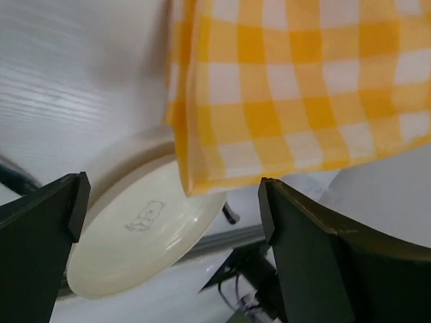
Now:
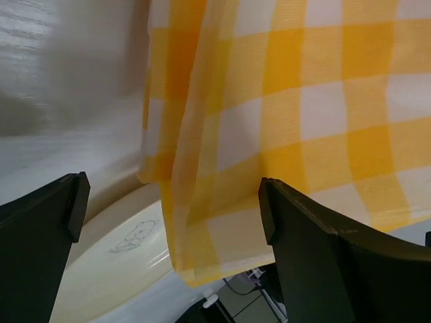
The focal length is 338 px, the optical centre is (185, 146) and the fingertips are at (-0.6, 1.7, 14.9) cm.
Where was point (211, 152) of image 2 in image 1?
[204, 96]
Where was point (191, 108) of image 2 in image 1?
[191, 67]
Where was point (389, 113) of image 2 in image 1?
[327, 86]
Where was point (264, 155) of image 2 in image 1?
[246, 105]
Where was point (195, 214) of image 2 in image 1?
[202, 139]
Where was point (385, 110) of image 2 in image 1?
[324, 84]
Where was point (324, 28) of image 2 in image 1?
[276, 31]
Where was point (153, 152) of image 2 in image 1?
[173, 99]
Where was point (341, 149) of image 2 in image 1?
[299, 108]
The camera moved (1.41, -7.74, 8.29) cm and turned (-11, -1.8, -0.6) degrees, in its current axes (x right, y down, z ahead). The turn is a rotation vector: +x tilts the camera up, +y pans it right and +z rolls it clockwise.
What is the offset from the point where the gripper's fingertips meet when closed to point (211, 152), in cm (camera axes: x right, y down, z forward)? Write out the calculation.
In image 1: (204, 96)
Lens distortion: small
Without the rotation = (204, 96) rotated by (11, 1.8, 0.6) degrees = (217, 27)
Parallax in y = 27 − 152 = -125 px
Pixels from centre = 27 − 146 = -119 px
Depth = (focal length × move down − pixels from centre × move ahead) / parallax = (338 × (-7.74) − (-119) × 8.29) / (-125) = (-2616.12 − (-986.51)) / (-125) = -1629.61 / (-125) = 13.0 cm
Right of the camera = (x − centre x) × depth / focal length = (211 − 185) × 13.0 / 338 = 1.0 cm
Down from the camera = (y − centre y) × depth / focal length = (152 − 146) × 13.0 / 338 = 0.2 cm
Offset = (right, down, depth) − fingertips = (1.0, 0.2, 13.0) − (-0.6, 1.7, 14.9) = (1.6, -1.5, -1.9) cm
Would the fingertips close on that exact spot? no
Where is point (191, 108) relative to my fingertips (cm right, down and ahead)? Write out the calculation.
In image 1: (191, 67)
Lens distortion: small
Without the rotation = (191, 67) rotated by (11, 1.8, 0.6) degrees = (204, -6)
Parallax in y = -6 − 108 = -114 px
Pixels from centre = -6 − 146 = -152 px
Depth = (focal length × move down − pixels from centre × move ahead) / parallax = (338 × (-7.74) − (-152) × 8.29) / (-114) = (-2616.12 − (-1260.08)) / (-114) = -1356.04 / (-114) = 11.9 cm
Right of the camera = (x − centre x) × depth / focal length = (191 − 185) × 11.9 / 338 = 0.2 cm
Down from the camera = (y − centre y) × depth / focal length = (108 − 146) × 11.9 / 338 = -1.3 cm
Offset = (right, down, depth) − fingertips = (0.2, -1.3, 11.9) − (-0.6, 1.7, 14.9) = (0.8, -3.0, -3.0) cm
Would the fingertips close on that exact spot? no
